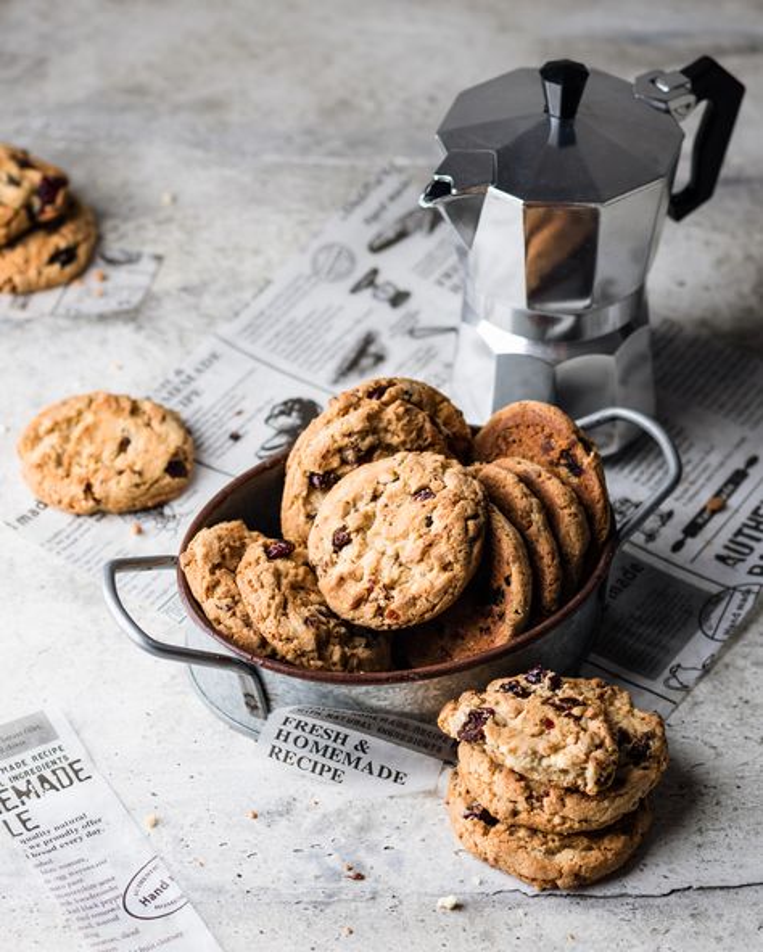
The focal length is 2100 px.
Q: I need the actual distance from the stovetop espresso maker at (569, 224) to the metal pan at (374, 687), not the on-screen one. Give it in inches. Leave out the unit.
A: 8.9
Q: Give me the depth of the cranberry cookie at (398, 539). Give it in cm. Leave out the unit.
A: 80.8
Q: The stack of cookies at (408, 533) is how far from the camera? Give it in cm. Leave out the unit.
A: 80.8
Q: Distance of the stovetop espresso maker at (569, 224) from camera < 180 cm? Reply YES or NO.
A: YES
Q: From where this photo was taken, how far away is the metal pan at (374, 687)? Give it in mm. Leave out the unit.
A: 808
